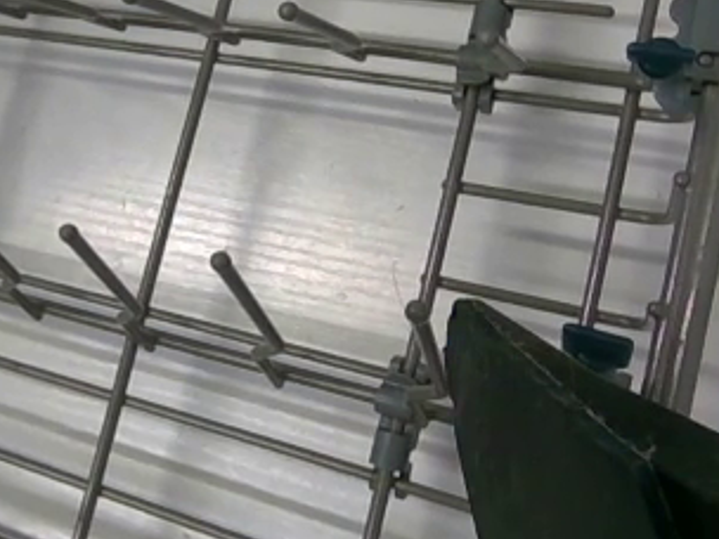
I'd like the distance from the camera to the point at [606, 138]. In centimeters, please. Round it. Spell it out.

Twenty-nine centimetres

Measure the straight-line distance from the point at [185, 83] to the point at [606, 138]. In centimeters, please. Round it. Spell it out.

Fourteen centimetres

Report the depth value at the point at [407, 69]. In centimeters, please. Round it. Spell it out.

Thirty-one centimetres

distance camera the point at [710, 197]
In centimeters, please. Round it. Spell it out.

Thirteen centimetres

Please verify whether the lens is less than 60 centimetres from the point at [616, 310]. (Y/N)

Y

